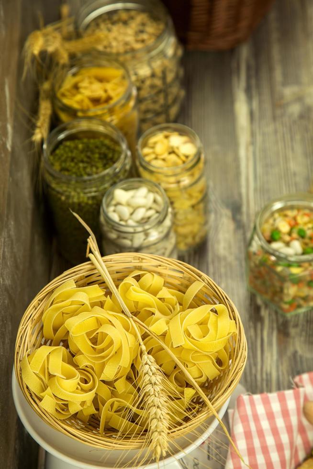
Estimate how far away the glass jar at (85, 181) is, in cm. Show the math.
Edge pixels: (119, 131), (61, 252)
True size ≈ 14.8 cm
Apparent size = √((119 − 61)² + (252 − 131)²) = 134 px
Focal length ≈ 1060 px
Distance from the camera = focal length × true size ÷ apparent size = 1060 × 14.8 ÷ 134 = 117.1 cm
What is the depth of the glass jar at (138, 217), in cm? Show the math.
Edge pixels: (138, 178), (138, 252)
True size ≈ 7.9 cm
Apparent size = 252 − 178 = 74 px
Distance from the camera = focal length × true size ÷ apparent size = 1060 × 7.9 ÷ 74 = 113.2 cm
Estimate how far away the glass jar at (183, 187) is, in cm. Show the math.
Edge pixels: (150, 128), (205, 239)
True size ≈ 13.9 cm
Apparent size = √((205 − 150)² + (239 − 128)²) = 124 px
Distance from the camera = focal length × true size ÷ apparent size = 1060 × 13.9 ÷ 124 = 118.8 cm
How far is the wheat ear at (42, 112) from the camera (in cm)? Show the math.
Edge pixels: (49, 80), (39, 145)
True size ≈ 7.4 cm
Apparent size = √((49 − 39)² + (145 − 80)²) = 66 px
Distance from the camera = focal length × true size ÷ apparent size = 1060 × 7.4 ÷ 66 = 118.8 cm
